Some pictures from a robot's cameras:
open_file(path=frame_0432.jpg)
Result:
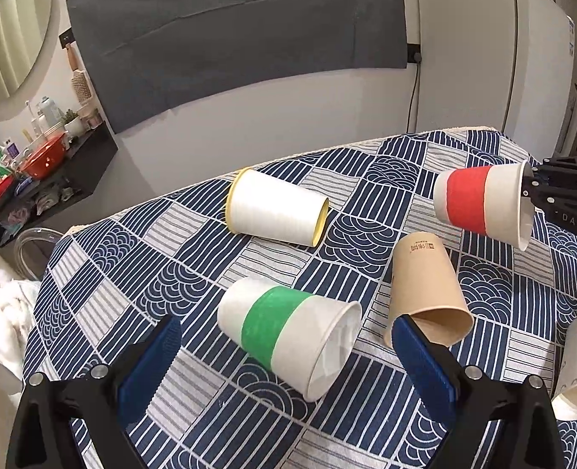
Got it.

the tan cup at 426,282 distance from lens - 161mm.
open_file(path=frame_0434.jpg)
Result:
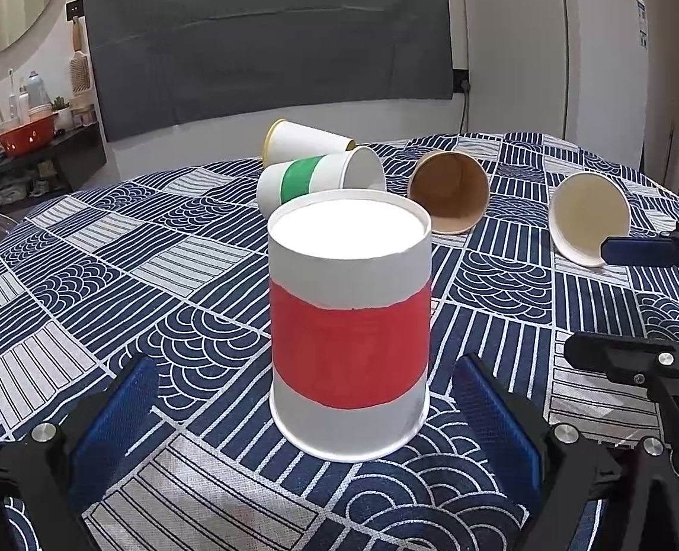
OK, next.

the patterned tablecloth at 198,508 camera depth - 113mm.
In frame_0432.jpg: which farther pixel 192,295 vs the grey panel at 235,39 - The grey panel at 235,39.
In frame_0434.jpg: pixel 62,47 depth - 679mm.
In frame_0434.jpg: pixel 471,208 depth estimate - 304mm.
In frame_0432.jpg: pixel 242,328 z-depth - 168mm.
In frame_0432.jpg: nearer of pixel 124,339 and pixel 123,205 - Pixel 124,339.
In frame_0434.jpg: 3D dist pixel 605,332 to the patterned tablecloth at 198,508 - 241mm.
